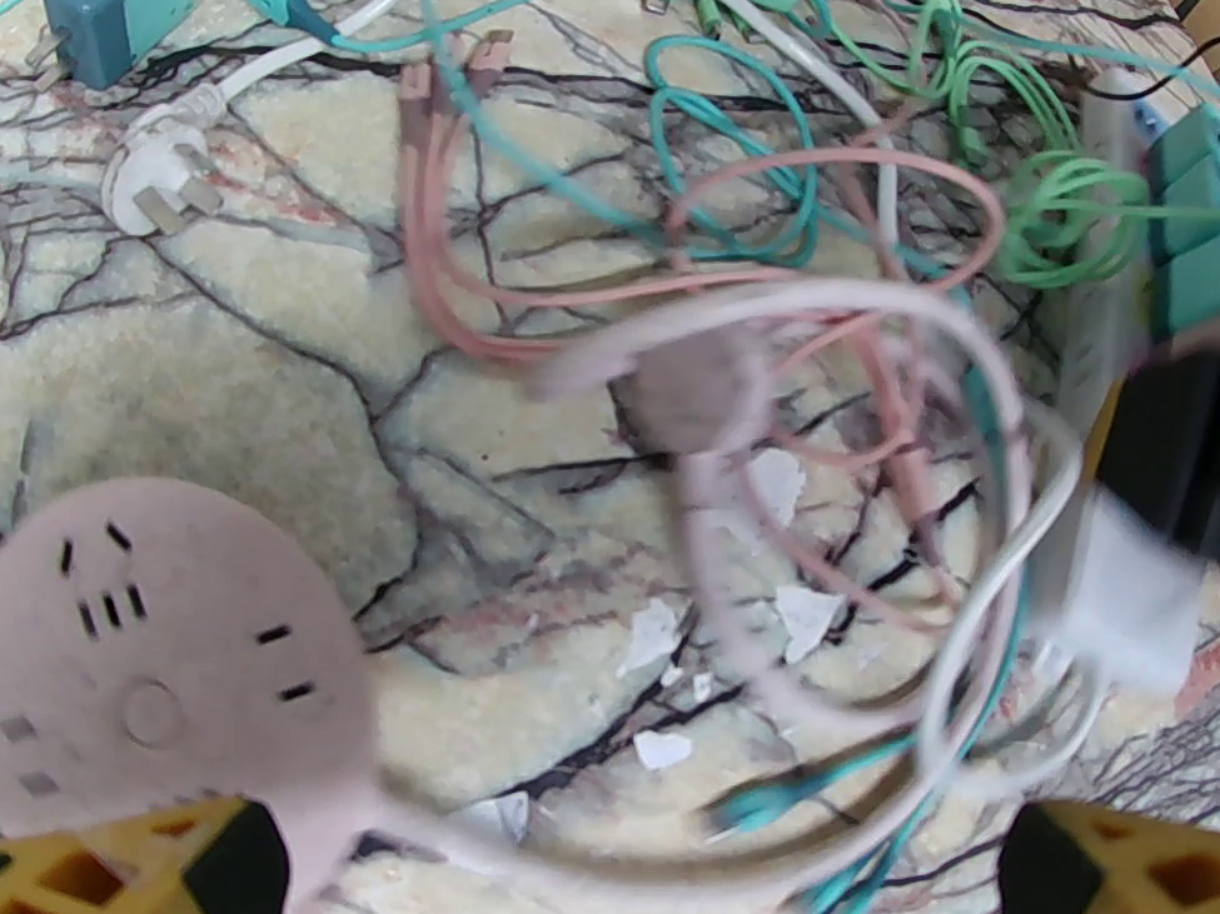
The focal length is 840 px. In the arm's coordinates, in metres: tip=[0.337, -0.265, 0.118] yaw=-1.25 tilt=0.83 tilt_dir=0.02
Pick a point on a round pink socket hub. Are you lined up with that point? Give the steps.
Round pink socket hub: at (155, 647)
Where the gripper would land if it went straight down: (472, 771)
Offset right in the image ≈ -0.070 m
Offset up in the image ≈ 0.022 m
Image right, in the arm's axes = (cos(yaw), sin(yaw)) = (cos(-1.25), sin(-1.25)) = (0.315, -0.949)
Image up, in the arm's axes = (-sin(yaw), cos(yaw)) = (0.949, 0.315)
Move = offset right × image right + offset up × image up = -0.070 × (0.315, -0.949) + 0.022 × (0.949, 0.315) = (-0.001, 0.073) m
New position = tip + move = (0.337, -0.265) + (-0.001, 0.073) = (0.336, -0.192) m
Distance to move = √((-0.001)² + 0.073²) = 0.073 m
Lined up (within 0.02 m)? 0.073 ≥ 0.02, so no
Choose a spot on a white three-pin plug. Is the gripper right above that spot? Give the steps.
White three-pin plug: at (150, 188)
Where the gripper would land if it went straight down: (472, 771)
Offset right in the image ≈ -0.099 m
Offset up in the image ≈ 0.139 m
Image right, in the arm's axes = (cos(yaw), sin(yaw)) = (cos(-1.25), sin(-1.25)) = (0.315, -0.949)
Image up, in the arm's axes = (-sin(yaw), cos(yaw)) = (0.949, 0.315)
Move = offset right × image right + offset up × image up = -0.099 × (0.315, -0.949) + 0.139 × (0.949, 0.315) = (0.101, 0.138) m
New position = tip + move = (0.337, -0.265) + (0.101, 0.138) = (0.438, -0.127) m
Distance to move = √(0.101² + 0.138²) = 0.171 m
Lined up (within 0.02 m)? 0.171 ≥ 0.02, so no
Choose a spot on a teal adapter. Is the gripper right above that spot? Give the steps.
Teal adapter: at (119, 6)
Where the gripper would land if it went straight down: (472, 771)
Offset right in the image ≈ -0.124 m
Offset up in the image ≈ 0.186 m
Image right, in the arm's axes = (cos(yaw), sin(yaw)) = (cos(-1.25), sin(-1.25)) = (0.315, -0.949)
Image up, in the arm's axes = (-sin(yaw), cos(yaw)) = (0.949, 0.315)
Move = offset right × image right + offset up × image up = -0.124 × (0.315, -0.949) + 0.186 × (0.949, 0.315) = (0.137, 0.176) m
New position = tip + move = (0.337, -0.265) + (0.137, 0.176) = (0.474, -0.089) m
Distance to move = √(0.137² + 0.176²) = 0.223 m
Lined up (within 0.02 m)? 0.223 ≥ 0.02, so no
